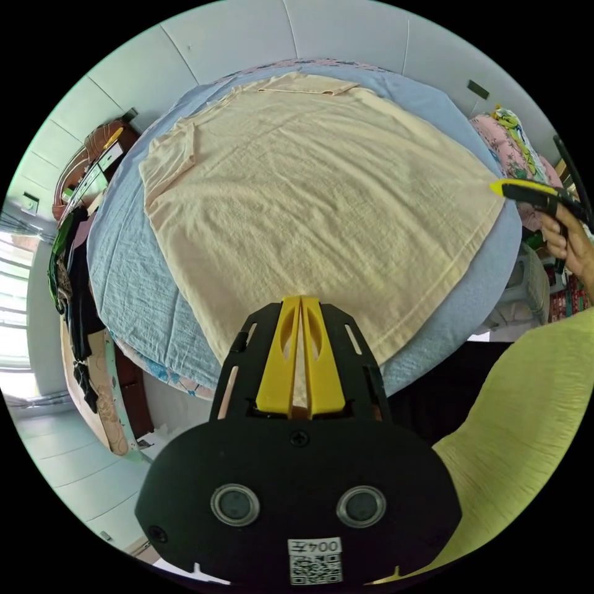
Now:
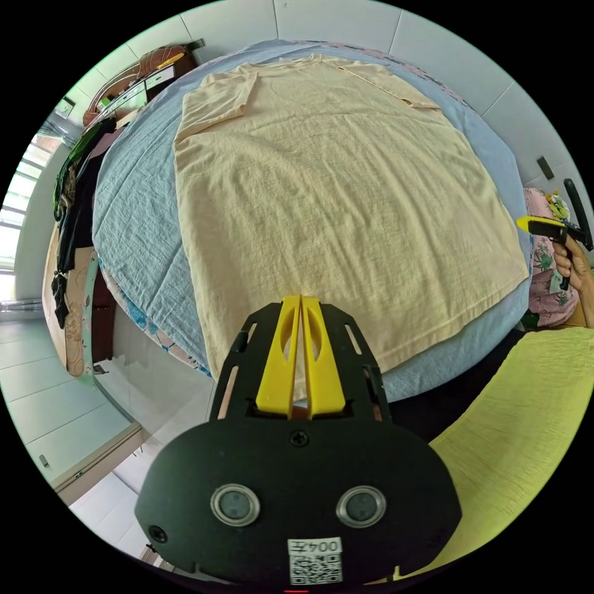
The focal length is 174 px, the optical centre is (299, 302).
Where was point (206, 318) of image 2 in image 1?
[219, 347]
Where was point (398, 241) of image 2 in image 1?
[369, 210]
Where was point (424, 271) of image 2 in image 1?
[406, 227]
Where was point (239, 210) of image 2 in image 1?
[218, 243]
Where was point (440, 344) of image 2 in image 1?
[456, 289]
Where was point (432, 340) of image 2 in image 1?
[446, 287]
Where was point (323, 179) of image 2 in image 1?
[281, 188]
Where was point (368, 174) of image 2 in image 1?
[318, 167]
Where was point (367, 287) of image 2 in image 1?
[358, 263]
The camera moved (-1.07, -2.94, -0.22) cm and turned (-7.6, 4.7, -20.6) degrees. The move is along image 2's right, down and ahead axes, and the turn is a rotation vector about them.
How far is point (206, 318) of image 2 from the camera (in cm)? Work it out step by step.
Match in image 1: (219, 347)
Lens distortion: too large to triangulate
Depth ≈ 19.0 cm
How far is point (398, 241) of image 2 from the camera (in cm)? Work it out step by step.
Match in image 1: (369, 210)
Lens distortion: too large to triangulate
Depth ≈ 19.3 cm
